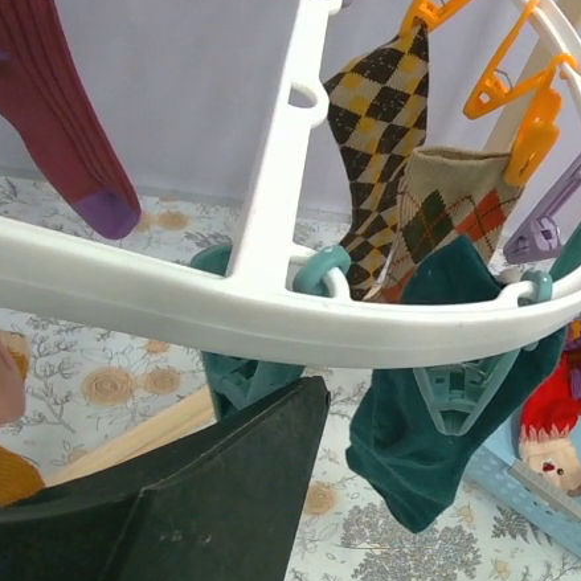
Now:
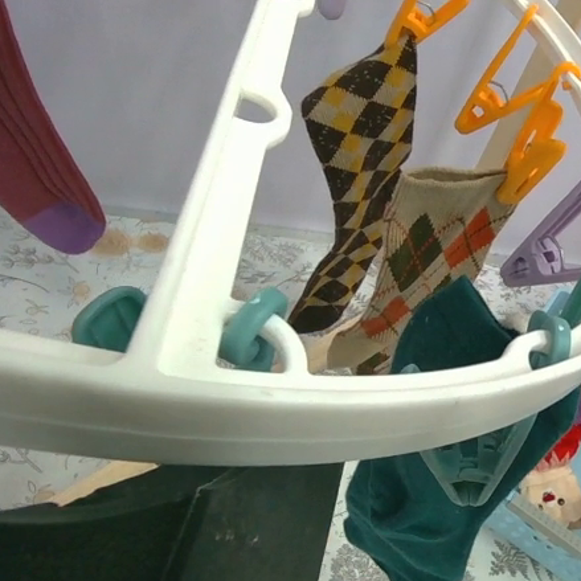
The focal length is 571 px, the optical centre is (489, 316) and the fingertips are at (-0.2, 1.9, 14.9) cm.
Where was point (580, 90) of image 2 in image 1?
[574, 79]
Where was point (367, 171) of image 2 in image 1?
[382, 154]
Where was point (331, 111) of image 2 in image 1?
[348, 95]
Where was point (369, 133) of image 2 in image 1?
[383, 116]
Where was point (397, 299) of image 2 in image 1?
[409, 273]
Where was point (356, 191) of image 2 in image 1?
[372, 172]
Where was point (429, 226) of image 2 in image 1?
[440, 203]
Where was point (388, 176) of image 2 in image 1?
[403, 161]
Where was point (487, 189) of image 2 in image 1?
[492, 170]
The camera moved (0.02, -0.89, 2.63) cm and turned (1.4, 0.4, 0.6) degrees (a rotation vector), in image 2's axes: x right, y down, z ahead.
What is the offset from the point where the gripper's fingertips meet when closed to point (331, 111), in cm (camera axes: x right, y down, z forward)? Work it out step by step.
Same point in image 1: (348, 95)
Lens distortion: small
Corrected for the turn = (348, 95) rotated by (-1.4, -0.4, -0.6) degrees = (343, 112)
Shift in x = 343 - 331 = 12 px
Pixels from centre = 343 - 489 = -146 px
Depth = (focal length * move right - pixels from centre * move ahead) / shift = (571 * 0.02 - (-146) * 2.63) / 12 = (11.42 - (-383.98)) / 12 = 395.4 / 12 = 32.9 cm
Right of the camera = (x - centre x) * depth / focal length = (331 - 489) * 32.9 / 571 = -9.1 cm
Down from the camera = (y - centre y) * depth / focal length = (111 - 316) * 32.9 / 571 = -11.8 cm
Offset = (right, down, depth) - fingertips = (-9.1, -11.8, 32.9) - (-0.2, 1.9, 14.9) = (-8.9, -13.7, 18.0) cm
Between the fingers? no
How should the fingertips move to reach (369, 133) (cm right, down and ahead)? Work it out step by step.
Same point in image 1: (383, 116)
Lens distortion: small
Corrected for the turn = (383, 116) rotated by (-1.4, -0.4, -0.6) degrees = (378, 132)
Shift in x = 378 - 369 = 9 px, too small to triangulate
Estimated depth ≈ 35.5 cm
Right of the camera = (x - centre x) * depth / focal length = (369 - 489) * 35.5 / 571 = -7.5 cm
Down from the camera = (y - centre y) * depth / focal length = (133 - 316) * 35.5 / 571 = -11.4 cm
Offset = (right, down, depth) - fingertips = (-7.5, -11.4, 35.5) - (-0.2, 1.9, 14.9) = (-7.3, -13.3, 20.6) cm
Between the fingers? no
